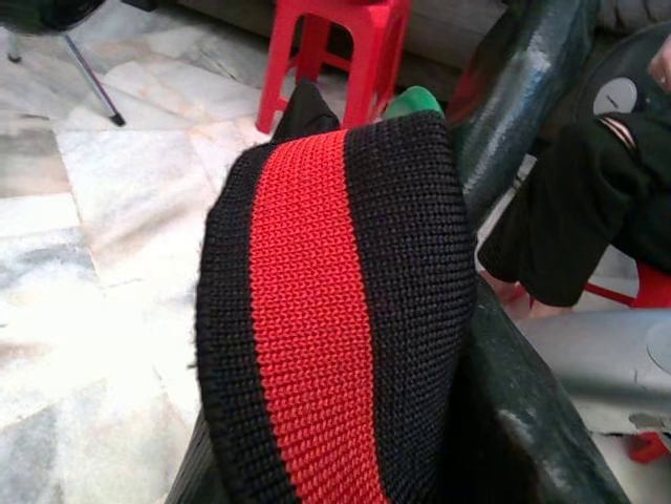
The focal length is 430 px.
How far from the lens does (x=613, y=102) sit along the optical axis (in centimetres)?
91.1

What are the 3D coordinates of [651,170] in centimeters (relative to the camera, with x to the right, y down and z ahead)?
(43.3, -11.2, 57.1)

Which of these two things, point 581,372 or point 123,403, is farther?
point 123,403

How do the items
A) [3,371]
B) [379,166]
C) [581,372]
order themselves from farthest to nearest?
[3,371] > [581,372] > [379,166]

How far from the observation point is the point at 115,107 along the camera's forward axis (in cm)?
118.3

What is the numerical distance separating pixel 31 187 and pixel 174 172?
31.6 cm

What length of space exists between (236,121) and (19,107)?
560 mm

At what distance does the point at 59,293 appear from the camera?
849mm

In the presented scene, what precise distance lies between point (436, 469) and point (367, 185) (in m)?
0.041

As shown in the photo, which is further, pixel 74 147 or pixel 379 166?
pixel 74 147

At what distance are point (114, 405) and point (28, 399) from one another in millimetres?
143

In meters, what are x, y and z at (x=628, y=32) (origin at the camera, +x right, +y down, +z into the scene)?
(0.714, -0.537, 1.016)

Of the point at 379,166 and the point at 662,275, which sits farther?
the point at 662,275

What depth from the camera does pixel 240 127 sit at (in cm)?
123.2

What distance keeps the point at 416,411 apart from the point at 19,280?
1029 millimetres

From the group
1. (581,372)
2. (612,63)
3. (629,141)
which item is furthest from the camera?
(612,63)

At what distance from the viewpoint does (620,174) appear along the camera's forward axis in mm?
583

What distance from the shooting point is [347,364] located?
0.054 m

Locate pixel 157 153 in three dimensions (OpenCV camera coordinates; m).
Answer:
(-0.475, -0.260, 1.112)

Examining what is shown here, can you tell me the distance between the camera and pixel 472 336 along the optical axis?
0.064 m

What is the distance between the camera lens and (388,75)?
1189mm

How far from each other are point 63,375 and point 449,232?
903 mm

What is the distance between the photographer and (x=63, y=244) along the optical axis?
91.1cm
